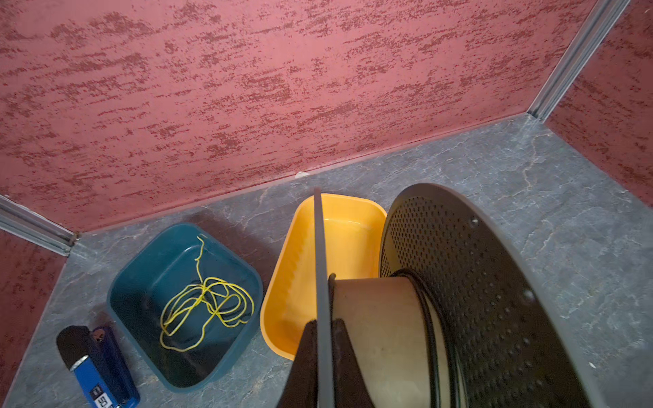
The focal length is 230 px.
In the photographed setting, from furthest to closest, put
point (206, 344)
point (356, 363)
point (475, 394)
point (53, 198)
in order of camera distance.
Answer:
point (53, 198) > point (206, 344) > point (475, 394) > point (356, 363)

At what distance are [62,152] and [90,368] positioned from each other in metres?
0.334

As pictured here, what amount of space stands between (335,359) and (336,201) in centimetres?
35.3

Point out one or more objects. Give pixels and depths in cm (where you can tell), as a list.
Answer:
- teal plastic tray [141, 282]: 40.6 cm
- blue stapler [102, 381]: 31.5 cm
- spool [477, 282]: 9.1 cm
- tangled yellow-green wire [208, 284]
- orange plastic tray [289, 282]: 38.9 cm

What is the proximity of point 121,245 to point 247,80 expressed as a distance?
42.7 centimetres

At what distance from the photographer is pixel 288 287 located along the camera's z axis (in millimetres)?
389

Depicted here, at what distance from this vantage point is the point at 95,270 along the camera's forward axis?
46.4 centimetres

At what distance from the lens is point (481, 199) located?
45.3 cm

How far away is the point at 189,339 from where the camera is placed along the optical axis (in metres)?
0.363

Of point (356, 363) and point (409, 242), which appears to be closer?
point (356, 363)

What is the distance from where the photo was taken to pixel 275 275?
0.345 meters

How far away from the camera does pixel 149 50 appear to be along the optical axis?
12.62 inches

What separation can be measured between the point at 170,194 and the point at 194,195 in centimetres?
4.7

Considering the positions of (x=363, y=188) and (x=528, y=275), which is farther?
(x=363, y=188)

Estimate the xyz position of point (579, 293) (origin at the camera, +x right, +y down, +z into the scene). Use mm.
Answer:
(386, 129, 346)

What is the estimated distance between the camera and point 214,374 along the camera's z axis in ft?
0.937

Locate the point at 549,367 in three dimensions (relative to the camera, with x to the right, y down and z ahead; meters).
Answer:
(0.063, 0.043, 0.064)

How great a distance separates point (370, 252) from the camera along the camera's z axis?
0.413m
